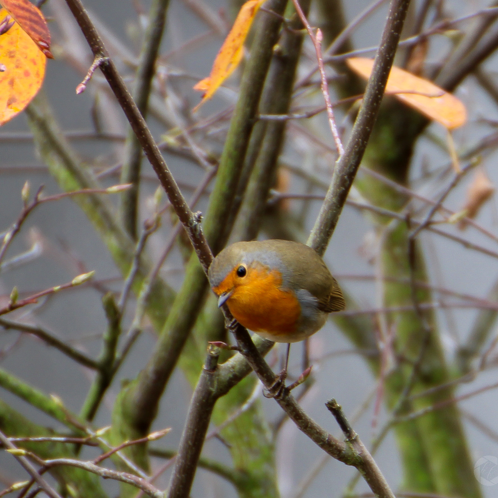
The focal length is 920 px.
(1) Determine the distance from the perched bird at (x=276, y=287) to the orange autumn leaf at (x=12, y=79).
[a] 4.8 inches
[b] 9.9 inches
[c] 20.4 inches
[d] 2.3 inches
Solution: [b]
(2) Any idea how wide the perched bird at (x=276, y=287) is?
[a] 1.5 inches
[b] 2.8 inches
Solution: [b]
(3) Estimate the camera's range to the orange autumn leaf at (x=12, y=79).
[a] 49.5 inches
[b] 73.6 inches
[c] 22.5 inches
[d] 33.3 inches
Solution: [c]
